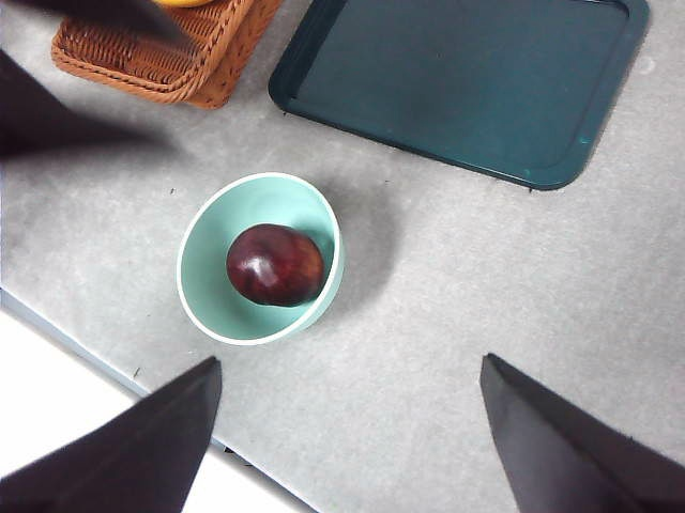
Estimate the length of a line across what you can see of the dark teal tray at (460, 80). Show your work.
Physical span: about 27.0 cm
Opposite edges: (270, 95), (617, 95)
Span in the image = 617 - 270 = 347 px
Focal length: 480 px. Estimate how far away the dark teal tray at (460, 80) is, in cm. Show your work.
Distance from the camera = focal length * physical span / span in the image = 480 * 27.0 / 347 = 37.3 cm
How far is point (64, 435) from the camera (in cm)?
39.1
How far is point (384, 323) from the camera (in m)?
0.339
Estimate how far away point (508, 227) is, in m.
0.332
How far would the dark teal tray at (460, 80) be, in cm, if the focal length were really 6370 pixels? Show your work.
Distance from the camera = focal length * physical span / span in the image = 6370 * 27.0 / 347 = 495.6 cm
